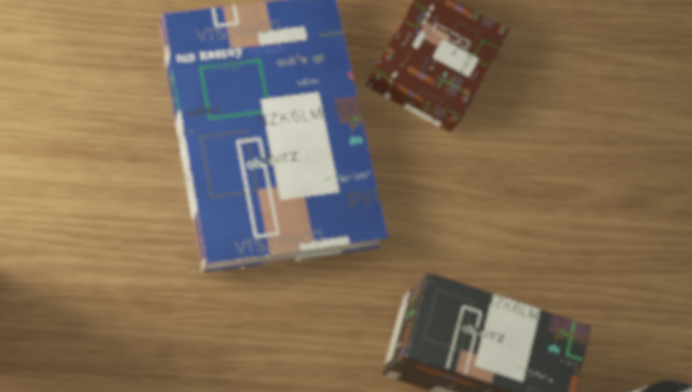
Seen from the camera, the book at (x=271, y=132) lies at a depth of 994mm.
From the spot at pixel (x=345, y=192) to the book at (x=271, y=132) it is 69mm.
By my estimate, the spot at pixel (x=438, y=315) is 926mm from the camera.
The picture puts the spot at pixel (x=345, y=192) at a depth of 991mm.
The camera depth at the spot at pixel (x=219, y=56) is 1004mm.
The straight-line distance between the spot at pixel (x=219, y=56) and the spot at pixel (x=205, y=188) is 103mm.
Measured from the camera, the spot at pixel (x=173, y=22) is 1005mm away.
